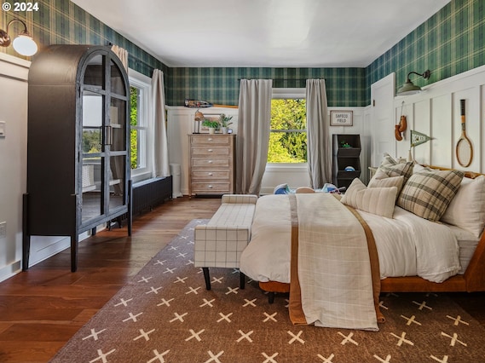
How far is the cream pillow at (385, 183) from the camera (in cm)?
302.5
